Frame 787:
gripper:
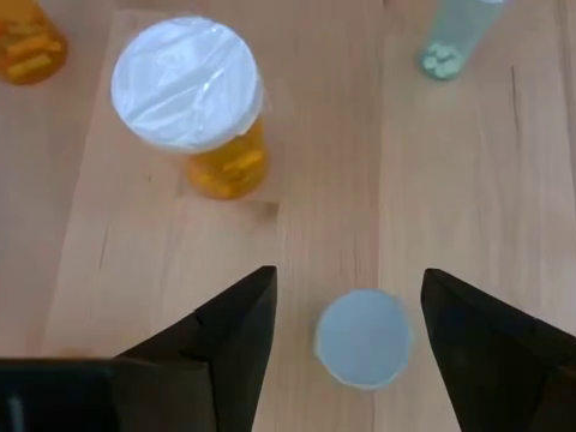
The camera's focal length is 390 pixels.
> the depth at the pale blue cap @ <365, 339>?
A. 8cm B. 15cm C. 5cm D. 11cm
D
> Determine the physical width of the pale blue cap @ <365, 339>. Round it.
3cm
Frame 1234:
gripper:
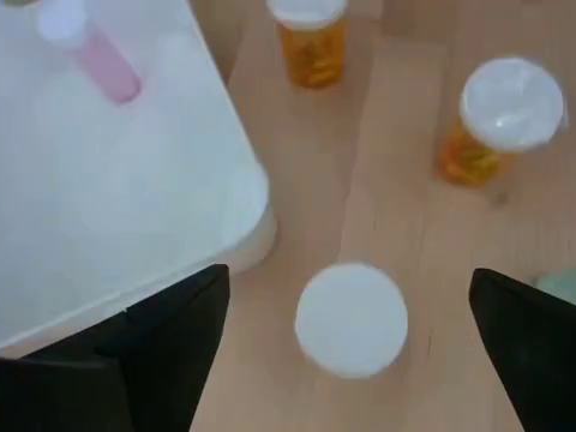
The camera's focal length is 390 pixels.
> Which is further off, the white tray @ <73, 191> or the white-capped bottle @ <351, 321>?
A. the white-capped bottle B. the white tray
B
